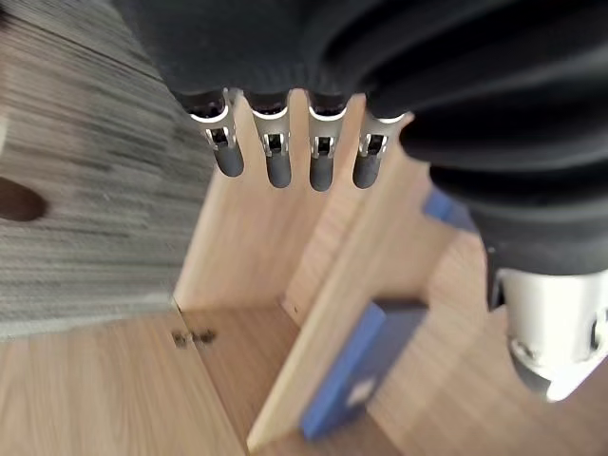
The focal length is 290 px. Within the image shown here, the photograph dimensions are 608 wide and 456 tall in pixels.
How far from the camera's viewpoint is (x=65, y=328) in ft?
2.10

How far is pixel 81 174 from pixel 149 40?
65.3 centimetres

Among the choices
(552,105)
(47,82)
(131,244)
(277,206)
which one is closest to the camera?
(552,105)

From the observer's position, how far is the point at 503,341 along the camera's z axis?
22.47 inches

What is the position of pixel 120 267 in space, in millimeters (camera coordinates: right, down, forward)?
(-453, 74, 683)

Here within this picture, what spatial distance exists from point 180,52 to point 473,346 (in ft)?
2.33

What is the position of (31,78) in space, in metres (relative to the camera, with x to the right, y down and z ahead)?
(-0.443, -0.249, 0.449)

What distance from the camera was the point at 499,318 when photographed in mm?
581

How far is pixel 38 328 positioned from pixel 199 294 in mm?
336

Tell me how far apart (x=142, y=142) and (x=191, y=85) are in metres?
0.63

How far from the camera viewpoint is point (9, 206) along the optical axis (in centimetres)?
50.7

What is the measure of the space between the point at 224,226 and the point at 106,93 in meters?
0.35

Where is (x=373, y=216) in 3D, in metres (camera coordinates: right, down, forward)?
(0.088, -0.028, 0.408)

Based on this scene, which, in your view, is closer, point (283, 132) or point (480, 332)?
point (283, 132)

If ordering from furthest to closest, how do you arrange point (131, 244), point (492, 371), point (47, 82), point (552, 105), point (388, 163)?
point (131, 244), point (492, 371), point (47, 82), point (388, 163), point (552, 105)

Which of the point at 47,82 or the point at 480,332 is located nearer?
the point at 47,82

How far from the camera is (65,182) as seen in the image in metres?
0.54

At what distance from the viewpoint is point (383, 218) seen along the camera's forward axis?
42.2 cm

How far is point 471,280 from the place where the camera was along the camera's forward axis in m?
0.62

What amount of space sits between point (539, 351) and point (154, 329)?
0.79m

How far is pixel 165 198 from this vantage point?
67.2 centimetres

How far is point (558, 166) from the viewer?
0.04 metres

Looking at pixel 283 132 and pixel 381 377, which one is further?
pixel 381 377
